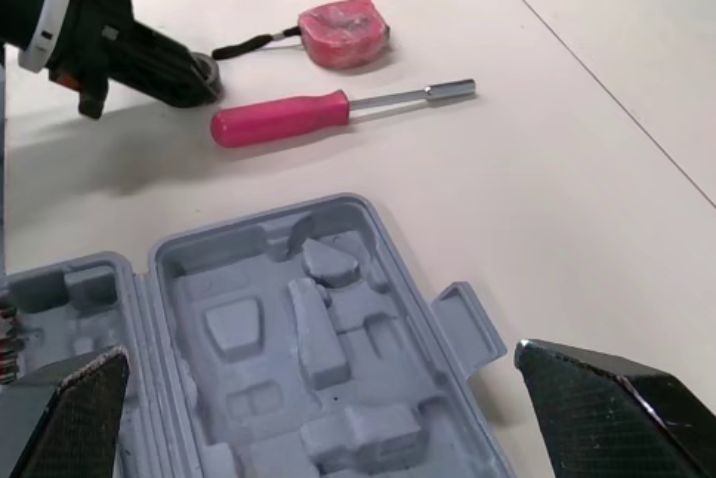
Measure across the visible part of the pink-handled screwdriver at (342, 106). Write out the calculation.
Physical size ≈ 17.5 cm
Edge pixels: (212, 131), (474, 82)
Size in pixels = sqrt((474 - 212)^2 + (131 - 82)^2) = 267 px
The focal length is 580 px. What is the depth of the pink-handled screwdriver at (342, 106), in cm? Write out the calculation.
Distance from the camera = focal length * physical size / size in pixels = 580 * 17.5 / 267 = 38.0 cm
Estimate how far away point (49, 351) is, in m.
0.279
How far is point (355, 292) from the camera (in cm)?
28.8
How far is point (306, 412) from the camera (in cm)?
25.6
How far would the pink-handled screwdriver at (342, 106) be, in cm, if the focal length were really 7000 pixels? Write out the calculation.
Distance from the camera = focal length * physical size / size in pixels = 7000 * 17.5 / 267 = 458.8 cm
